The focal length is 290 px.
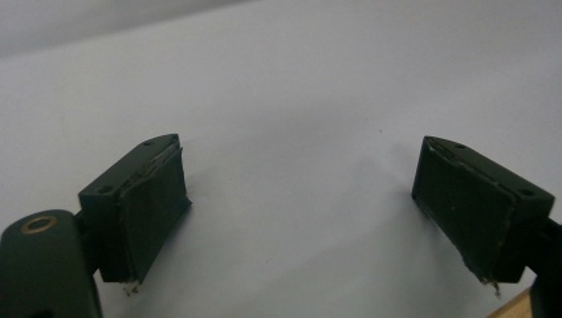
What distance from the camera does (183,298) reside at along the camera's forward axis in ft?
0.280

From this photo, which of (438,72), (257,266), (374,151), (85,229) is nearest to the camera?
(85,229)

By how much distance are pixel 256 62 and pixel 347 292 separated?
4.37 inches

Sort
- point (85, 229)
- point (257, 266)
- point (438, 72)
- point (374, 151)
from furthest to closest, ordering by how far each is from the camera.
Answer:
point (438, 72) > point (374, 151) > point (257, 266) > point (85, 229)

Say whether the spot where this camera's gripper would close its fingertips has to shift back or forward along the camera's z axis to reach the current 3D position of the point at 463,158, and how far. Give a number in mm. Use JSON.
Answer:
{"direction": "back", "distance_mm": 33}

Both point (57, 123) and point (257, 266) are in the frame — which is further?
point (57, 123)

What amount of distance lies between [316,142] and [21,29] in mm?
173

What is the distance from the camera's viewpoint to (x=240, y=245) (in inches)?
3.73

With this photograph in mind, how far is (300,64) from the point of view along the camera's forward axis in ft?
0.477

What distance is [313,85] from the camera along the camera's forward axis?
13.7 cm

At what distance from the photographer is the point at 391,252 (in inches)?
3.73

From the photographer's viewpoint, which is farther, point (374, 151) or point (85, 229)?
point (374, 151)

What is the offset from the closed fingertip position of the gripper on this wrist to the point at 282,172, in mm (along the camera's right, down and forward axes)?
(-4, 10, 3)

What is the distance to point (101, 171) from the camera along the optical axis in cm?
10.7

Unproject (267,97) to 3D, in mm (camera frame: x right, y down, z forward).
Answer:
(-6, -28, 132)

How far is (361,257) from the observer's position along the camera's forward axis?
0.307ft

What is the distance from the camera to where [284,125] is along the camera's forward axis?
0.123 m

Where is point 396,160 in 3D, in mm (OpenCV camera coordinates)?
(46, 1, 115)

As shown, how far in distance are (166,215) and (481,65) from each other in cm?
16.6

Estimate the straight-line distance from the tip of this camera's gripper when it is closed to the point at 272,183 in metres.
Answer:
0.016

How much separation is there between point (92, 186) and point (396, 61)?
0.144 metres

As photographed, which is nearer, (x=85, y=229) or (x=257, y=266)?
(x=85, y=229)

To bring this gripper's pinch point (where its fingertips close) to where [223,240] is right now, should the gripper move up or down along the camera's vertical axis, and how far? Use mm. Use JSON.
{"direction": "down", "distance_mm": 32}

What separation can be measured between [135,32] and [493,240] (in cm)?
18.1

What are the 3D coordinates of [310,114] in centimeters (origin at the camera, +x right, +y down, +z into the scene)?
(1.3, -2.0, 12.7)

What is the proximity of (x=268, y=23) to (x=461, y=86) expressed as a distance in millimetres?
108

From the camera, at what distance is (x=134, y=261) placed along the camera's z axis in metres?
0.065
